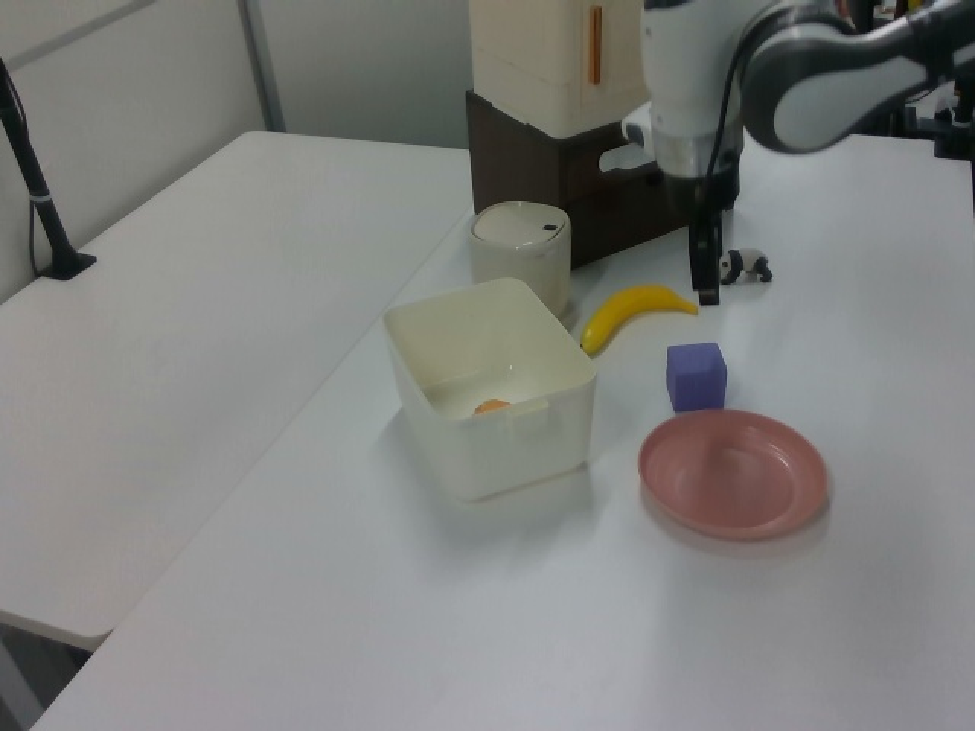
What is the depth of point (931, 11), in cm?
72.9
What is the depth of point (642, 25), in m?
0.835
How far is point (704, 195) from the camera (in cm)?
93.1
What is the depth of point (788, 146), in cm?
78.7
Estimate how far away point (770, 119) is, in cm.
77.0
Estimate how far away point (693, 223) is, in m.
0.959
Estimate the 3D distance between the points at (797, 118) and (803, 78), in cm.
3.1
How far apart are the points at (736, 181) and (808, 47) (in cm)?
20.6
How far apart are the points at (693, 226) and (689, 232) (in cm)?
2.4
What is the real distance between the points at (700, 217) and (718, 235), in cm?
4.0
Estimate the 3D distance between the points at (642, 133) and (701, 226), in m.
0.113
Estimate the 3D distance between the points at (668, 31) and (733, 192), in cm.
19.9
